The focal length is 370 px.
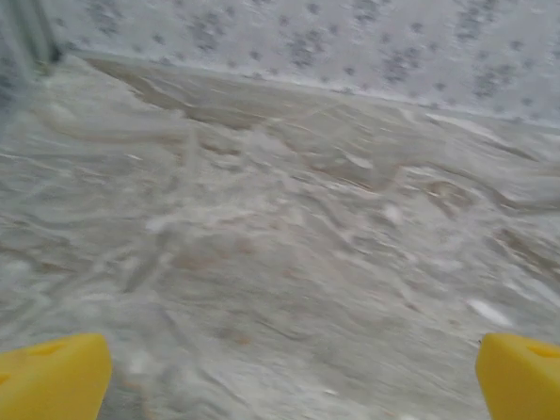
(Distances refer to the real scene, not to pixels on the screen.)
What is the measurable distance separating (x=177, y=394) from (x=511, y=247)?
306 millimetres

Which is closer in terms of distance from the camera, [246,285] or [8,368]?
[8,368]

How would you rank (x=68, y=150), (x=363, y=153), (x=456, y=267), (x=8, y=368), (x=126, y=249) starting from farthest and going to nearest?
(x=363, y=153)
(x=68, y=150)
(x=456, y=267)
(x=126, y=249)
(x=8, y=368)

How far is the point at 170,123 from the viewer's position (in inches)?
14.81

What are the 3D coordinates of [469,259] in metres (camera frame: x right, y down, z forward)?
(0.165, 0.043, 0.317)

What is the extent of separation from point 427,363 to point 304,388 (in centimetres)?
9.1

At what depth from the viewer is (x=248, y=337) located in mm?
254

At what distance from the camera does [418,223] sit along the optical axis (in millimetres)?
335

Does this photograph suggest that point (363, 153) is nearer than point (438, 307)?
No

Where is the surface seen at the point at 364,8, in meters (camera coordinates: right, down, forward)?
(0.091, -0.216, 0.395)

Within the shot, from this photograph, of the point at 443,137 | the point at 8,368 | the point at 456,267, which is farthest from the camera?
the point at 443,137

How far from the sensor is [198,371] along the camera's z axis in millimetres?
236

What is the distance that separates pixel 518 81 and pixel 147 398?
0.51 meters

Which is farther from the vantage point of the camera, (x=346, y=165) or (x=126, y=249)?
(x=346, y=165)

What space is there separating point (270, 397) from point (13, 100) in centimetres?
40.7

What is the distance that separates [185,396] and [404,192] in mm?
258

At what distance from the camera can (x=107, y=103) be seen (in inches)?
15.15

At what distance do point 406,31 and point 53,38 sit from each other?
41.2 cm

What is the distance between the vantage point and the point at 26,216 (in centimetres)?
29.1

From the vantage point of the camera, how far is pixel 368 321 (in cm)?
27.1

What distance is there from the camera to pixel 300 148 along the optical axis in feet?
1.24

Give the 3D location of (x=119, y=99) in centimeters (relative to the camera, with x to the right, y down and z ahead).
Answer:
(-16.9, -11.6, 39.0)

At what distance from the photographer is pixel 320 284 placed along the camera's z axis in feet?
0.94
